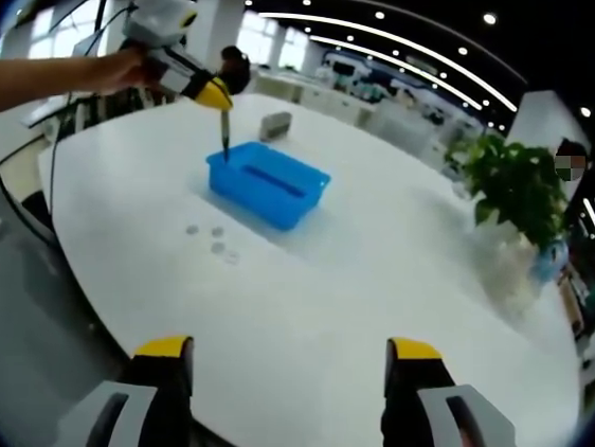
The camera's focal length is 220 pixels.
camera depth of point (458, 115)	148.3 inches
point (449, 206) vs point (367, 291) depth delta	13.4 inches
point (348, 409) vs point (347, 333) closest	point (348, 409)
depth of point (218, 398)	5.3 inches
point (320, 268) distance from lens	11.0 inches
